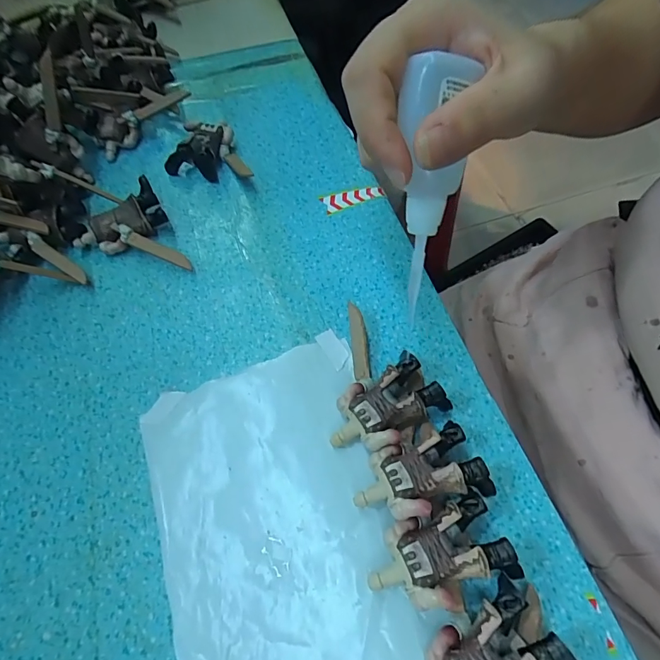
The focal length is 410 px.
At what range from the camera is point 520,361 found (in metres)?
0.34

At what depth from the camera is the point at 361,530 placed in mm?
192

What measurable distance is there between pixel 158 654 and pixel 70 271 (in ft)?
0.69

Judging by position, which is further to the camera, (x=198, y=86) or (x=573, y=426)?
(x=198, y=86)

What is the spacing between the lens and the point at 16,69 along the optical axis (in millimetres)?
309

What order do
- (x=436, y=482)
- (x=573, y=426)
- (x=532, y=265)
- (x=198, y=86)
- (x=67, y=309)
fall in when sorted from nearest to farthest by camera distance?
1. (x=436, y=482)
2. (x=67, y=309)
3. (x=573, y=426)
4. (x=198, y=86)
5. (x=532, y=265)

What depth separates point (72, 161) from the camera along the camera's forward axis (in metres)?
0.29

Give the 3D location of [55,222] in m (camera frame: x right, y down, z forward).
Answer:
(-0.176, -0.069, 0.265)

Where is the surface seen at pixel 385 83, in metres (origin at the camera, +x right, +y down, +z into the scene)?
(0.020, -0.090, 0.151)

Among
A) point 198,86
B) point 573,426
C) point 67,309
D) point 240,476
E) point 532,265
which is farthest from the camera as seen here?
point 532,265

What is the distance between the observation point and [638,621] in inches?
10.80

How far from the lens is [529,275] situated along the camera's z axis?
398 mm

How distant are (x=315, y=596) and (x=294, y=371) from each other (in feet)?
0.35

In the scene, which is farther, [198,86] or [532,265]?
[532,265]

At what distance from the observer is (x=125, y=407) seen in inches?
8.86

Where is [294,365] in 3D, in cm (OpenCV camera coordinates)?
(-2.0, 2.0, 23.3)

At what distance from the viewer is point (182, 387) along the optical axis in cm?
23.0

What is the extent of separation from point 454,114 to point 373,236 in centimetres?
12.8

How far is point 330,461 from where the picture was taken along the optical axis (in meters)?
0.21

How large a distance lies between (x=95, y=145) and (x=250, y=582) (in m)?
0.32

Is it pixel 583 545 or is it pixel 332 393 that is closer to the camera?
pixel 332 393

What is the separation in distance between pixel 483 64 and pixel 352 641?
23.9cm

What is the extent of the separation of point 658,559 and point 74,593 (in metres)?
0.33
